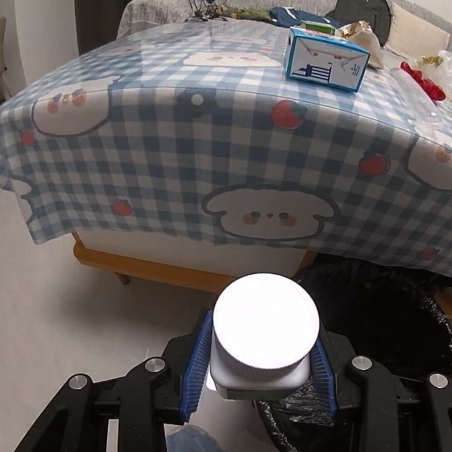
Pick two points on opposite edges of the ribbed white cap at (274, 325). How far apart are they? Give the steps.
True size ≈ 3.5 cm
Edge pixels: (213, 328), (319, 323)
Size in pixels = √((319 − 213)² + (328 − 323)²) = 106 px
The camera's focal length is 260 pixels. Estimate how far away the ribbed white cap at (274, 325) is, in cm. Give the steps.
Distance from the camera = focal length × true size / size in pixels = 260 × 3.5 / 106 = 8.6 cm
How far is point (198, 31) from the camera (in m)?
0.363
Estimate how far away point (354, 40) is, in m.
0.269
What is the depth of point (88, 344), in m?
0.462
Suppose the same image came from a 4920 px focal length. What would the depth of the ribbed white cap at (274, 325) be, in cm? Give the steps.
Distance from the camera = focal length × true size / size in pixels = 4920 × 3.5 / 106 = 162.5 cm
